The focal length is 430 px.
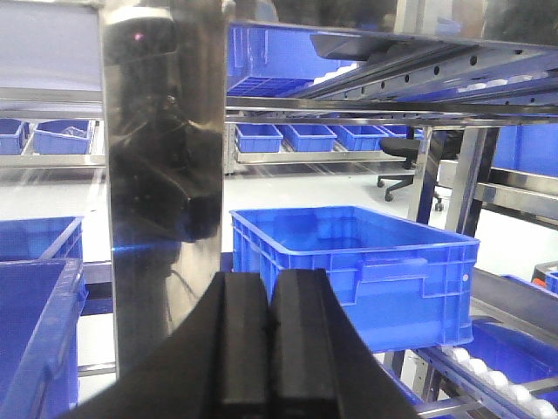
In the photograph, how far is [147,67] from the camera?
0.184 metres

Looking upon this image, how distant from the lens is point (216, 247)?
24.0 centimetres

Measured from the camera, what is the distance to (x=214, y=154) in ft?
0.678

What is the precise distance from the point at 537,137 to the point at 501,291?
370 millimetres

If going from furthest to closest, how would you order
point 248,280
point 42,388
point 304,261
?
point 304,261
point 42,388
point 248,280

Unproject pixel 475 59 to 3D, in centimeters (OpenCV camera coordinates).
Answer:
(15.8, -10.1, 33.8)

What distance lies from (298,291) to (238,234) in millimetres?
769

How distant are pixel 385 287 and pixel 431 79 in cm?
31.7

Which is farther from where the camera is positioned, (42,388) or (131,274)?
(42,388)

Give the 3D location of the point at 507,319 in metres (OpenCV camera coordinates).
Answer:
(0.486, 0.267, 0.897)

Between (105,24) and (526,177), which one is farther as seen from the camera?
(526,177)

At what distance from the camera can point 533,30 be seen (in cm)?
23.3

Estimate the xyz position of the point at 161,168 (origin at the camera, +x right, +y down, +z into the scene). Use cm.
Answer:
(-5.1, -1.0, 19.8)

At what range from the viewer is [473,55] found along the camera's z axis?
1.088ft

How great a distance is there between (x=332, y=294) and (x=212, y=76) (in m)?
0.118

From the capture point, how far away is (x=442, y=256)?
633 millimetres

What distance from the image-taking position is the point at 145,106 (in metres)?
0.185

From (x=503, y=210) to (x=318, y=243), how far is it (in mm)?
442

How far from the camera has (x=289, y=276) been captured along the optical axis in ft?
0.365

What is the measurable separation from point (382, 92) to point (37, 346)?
0.411 m

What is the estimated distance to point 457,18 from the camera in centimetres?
22.1

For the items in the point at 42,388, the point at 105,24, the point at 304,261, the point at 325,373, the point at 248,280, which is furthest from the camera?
the point at 304,261

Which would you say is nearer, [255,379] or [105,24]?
[255,379]
